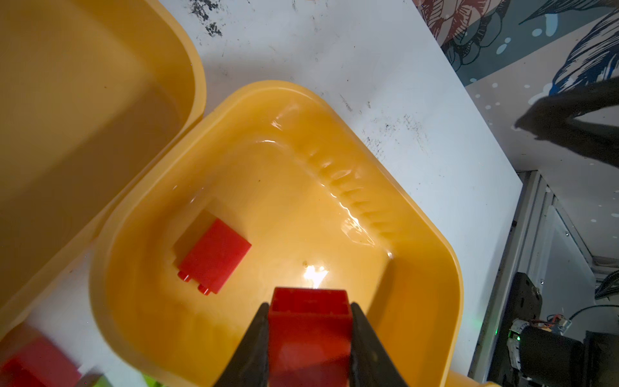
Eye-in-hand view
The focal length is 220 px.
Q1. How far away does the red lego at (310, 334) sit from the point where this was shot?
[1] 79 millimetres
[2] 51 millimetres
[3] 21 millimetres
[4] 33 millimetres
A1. 1

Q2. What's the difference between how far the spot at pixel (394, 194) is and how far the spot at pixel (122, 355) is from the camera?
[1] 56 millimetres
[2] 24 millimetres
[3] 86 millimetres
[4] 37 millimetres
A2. 3

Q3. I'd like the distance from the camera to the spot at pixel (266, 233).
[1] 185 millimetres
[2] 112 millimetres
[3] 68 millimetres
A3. 1

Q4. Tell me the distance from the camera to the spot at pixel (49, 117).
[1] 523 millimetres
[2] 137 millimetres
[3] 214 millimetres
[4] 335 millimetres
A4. 2

